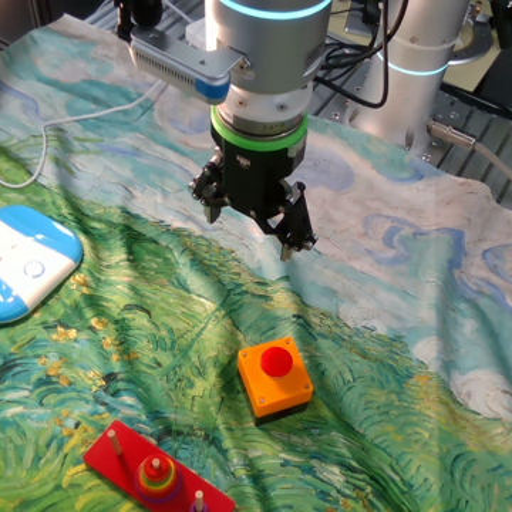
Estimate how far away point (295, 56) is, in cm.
49.2
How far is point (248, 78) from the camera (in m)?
0.505
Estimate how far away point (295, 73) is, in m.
0.507
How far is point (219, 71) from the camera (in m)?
0.516
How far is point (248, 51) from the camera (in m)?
0.485
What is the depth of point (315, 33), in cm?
49.3
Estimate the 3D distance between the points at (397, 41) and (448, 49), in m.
0.082
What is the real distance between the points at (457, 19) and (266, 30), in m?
0.579
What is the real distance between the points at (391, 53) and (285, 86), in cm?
55.0
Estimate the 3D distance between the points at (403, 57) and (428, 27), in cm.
6.4
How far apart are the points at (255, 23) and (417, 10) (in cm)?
55.0
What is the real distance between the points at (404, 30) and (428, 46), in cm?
4.4
